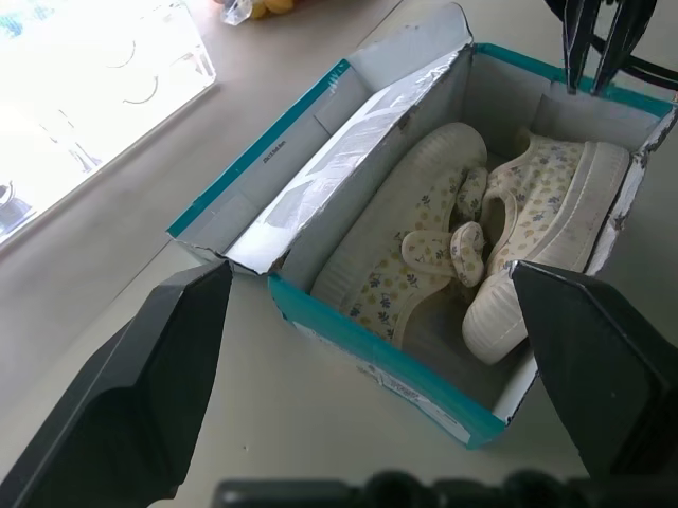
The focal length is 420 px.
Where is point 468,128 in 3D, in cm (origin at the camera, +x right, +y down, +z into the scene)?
(8.3, -8.1, 26.9)

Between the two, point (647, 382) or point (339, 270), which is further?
point (339, 270)

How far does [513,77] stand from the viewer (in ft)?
0.901

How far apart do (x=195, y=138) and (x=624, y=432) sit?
0.375 meters

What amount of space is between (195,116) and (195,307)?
353 mm

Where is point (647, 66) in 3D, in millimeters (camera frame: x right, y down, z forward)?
(163, -99, 217)

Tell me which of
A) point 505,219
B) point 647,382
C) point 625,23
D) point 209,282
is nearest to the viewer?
point 647,382

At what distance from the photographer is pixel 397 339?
0.227 m

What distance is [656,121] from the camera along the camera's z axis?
0.233m

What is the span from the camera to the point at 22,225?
321 millimetres

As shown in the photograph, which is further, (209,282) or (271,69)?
(271,69)

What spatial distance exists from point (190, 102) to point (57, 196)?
0.143 meters

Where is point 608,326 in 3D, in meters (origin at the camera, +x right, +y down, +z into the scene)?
(0.045, 0.012, 0.068)

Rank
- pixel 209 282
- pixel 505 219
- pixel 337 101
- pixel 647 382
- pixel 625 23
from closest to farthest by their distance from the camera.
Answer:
pixel 647 382, pixel 209 282, pixel 625 23, pixel 505 219, pixel 337 101

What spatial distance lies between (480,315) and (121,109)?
0.324 meters

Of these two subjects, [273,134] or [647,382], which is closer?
[647,382]

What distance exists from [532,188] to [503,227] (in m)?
0.027

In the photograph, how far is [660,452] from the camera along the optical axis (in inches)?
2.36

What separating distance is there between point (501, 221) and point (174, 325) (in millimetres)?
220

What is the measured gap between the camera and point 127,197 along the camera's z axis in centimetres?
34.7

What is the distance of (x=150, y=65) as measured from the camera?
34.3cm

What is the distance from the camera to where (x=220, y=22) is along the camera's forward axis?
17.81 inches

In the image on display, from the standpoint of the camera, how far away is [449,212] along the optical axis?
0.828 ft
